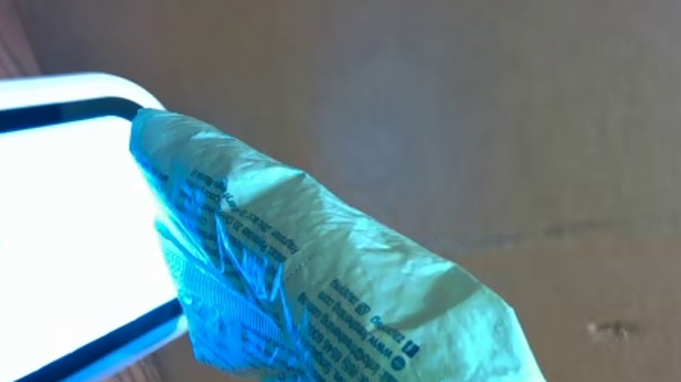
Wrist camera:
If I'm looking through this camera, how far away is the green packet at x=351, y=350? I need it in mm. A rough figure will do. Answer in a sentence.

In this image, the depth of the green packet at x=351, y=350 is roughly 67 mm.

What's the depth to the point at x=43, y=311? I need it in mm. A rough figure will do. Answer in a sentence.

Along the camera's viewing axis, the point at x=43, y=311 is 138 mm out.

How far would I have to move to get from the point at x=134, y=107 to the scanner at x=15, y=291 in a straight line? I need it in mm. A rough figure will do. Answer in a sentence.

From the point at x=134, y=107 to the scanner at x=15, y=291 it is 60 mm.

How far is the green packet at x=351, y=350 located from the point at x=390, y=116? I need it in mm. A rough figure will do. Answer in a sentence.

The actual distance between the green packet at x=351, y=350 and the point at x=390, y=116 is close to 143 mm.

